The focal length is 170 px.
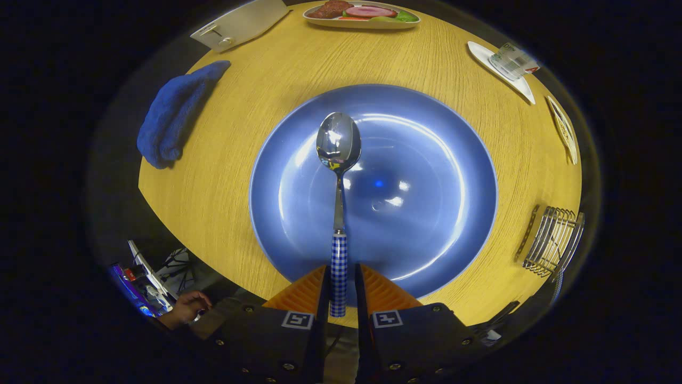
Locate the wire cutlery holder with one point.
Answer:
(551,242)

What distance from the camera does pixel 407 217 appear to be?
14.1cm

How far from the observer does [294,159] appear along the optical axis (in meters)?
0.14

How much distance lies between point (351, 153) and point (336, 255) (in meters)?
0.09

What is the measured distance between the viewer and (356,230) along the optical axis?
146 millimetres

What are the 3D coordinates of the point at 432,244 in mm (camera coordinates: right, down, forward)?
(79, 47, 140)

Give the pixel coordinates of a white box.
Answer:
(239, 23)

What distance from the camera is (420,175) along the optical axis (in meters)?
0.14

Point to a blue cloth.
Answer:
(173, 115)

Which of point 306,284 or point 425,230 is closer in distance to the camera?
point 306,284

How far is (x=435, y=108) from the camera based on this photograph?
11.3 cm

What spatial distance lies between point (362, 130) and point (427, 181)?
7.2 cm

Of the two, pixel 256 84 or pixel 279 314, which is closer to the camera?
pixel 279 314

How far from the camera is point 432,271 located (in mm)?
134

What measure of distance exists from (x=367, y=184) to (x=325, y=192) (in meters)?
0.04

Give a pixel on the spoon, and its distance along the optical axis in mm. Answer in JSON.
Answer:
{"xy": [339, 160], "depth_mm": 130}

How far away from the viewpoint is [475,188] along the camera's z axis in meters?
0.12

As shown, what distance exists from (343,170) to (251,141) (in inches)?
4.15

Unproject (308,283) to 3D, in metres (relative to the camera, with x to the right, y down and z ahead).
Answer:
(-0.026, 0.068, 0.108)

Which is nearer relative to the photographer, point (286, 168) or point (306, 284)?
point (306, 284)

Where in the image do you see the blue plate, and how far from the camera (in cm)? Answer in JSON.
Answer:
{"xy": [437, 160], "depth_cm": 13.2}

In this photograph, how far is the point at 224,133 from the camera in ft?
0.51
